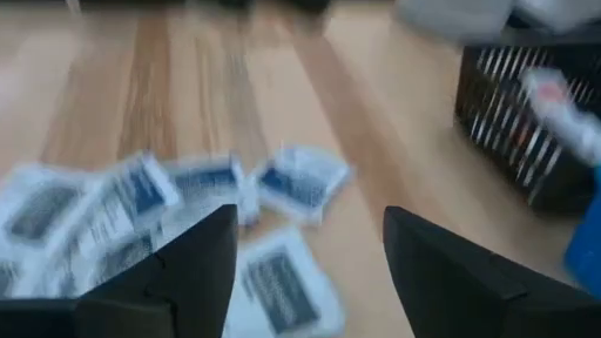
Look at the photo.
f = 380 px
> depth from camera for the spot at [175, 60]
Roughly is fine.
29 cm
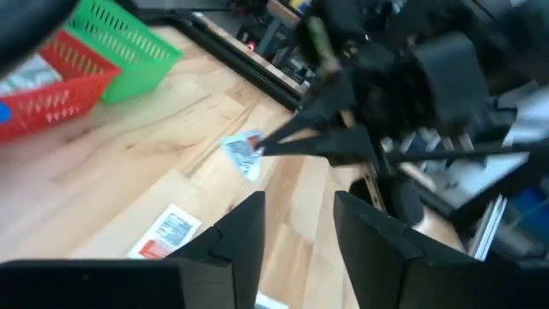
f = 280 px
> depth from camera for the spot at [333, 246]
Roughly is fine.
33 cm
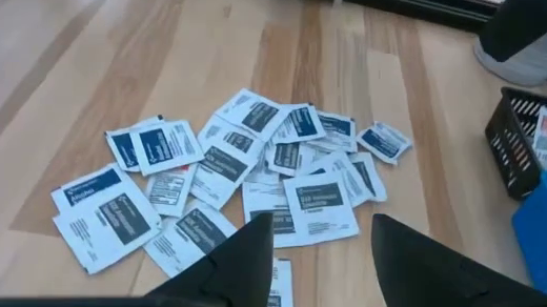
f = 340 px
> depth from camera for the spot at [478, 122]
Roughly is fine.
38 cm
